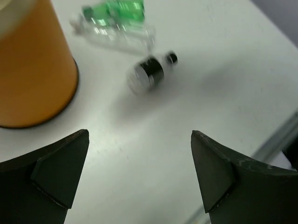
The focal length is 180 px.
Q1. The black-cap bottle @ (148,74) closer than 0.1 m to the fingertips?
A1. no

